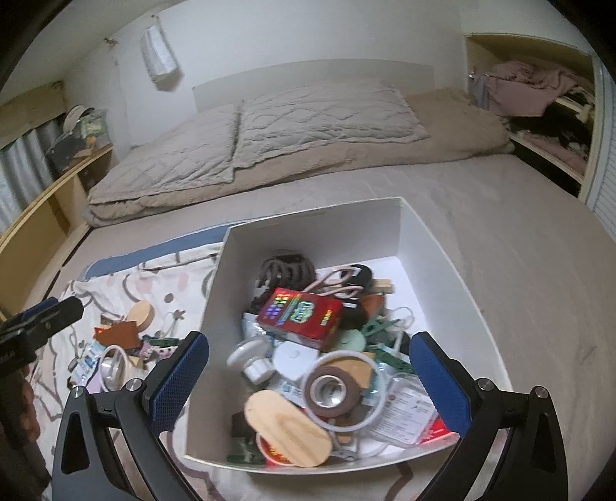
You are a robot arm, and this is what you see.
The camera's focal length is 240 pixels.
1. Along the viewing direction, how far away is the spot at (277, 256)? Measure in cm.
34.2 cm
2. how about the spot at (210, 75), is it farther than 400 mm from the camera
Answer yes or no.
yes
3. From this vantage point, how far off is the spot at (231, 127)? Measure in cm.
71.7 cm
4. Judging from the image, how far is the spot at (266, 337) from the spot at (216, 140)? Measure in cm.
71.6 cm
